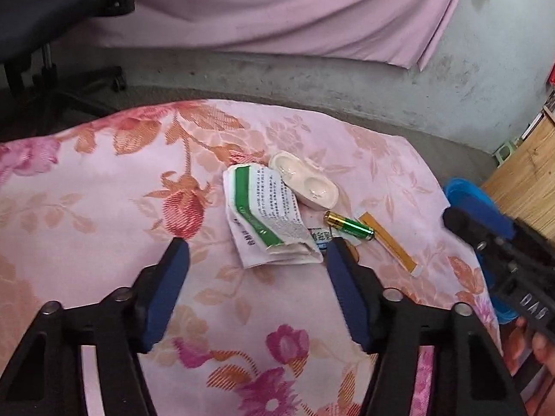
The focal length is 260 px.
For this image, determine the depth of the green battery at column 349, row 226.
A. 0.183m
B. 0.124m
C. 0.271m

A.

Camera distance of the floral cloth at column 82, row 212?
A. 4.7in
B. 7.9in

A.

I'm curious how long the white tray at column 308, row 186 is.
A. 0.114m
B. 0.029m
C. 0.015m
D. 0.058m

D.

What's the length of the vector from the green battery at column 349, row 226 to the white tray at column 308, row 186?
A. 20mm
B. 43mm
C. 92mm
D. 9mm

B.

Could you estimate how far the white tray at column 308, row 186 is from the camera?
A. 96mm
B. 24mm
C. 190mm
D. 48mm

C.

